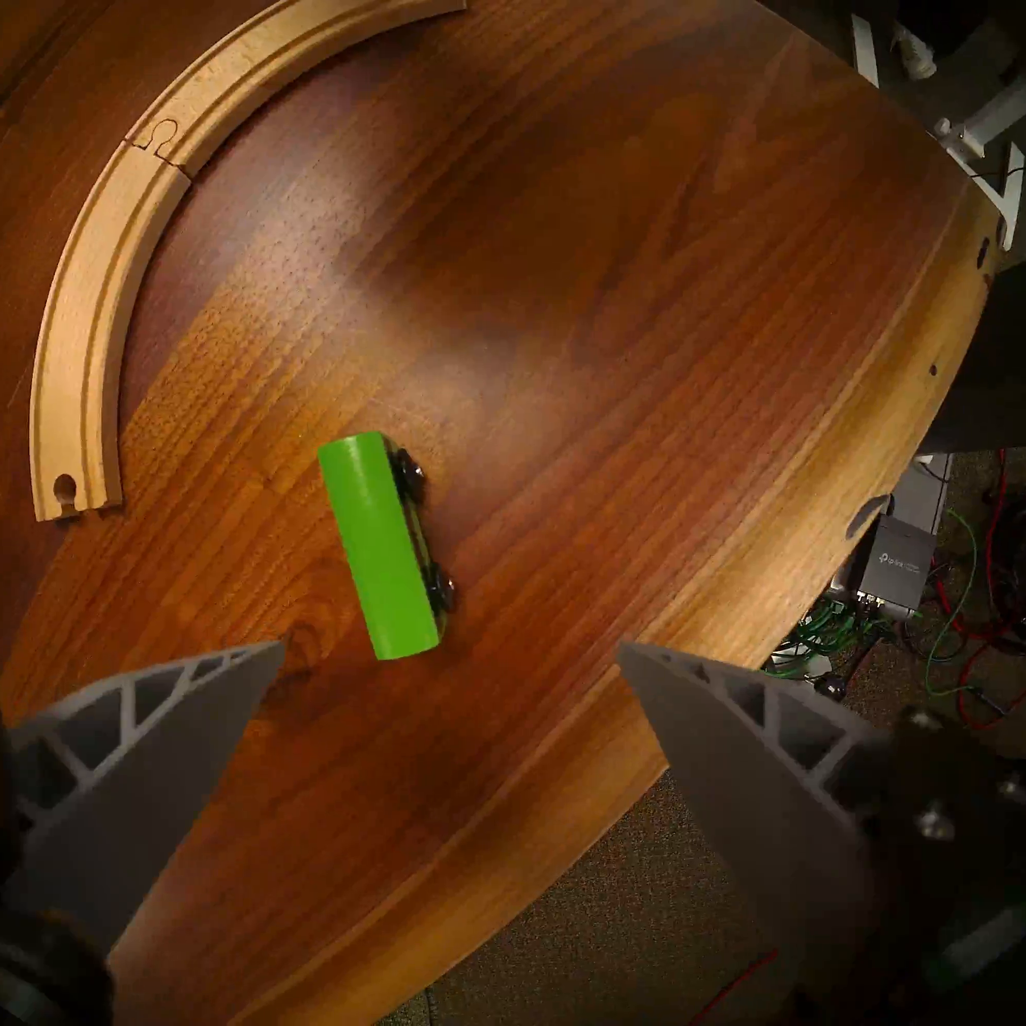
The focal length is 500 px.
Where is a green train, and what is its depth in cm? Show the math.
Position in the image: (378, 545)
Opposite edges: (360, 433), (424, 652)
Size in the image = √((424 − 360)² + (652 − 433)²) = 228 px
True size ≈ 7.0 cm
Distance = focal length × true size ÷ size in the image = 500 × 7.0 ÷ 228 = 15.4 cm
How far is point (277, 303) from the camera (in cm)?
19.2
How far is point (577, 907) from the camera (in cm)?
101.1
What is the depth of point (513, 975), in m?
1.033
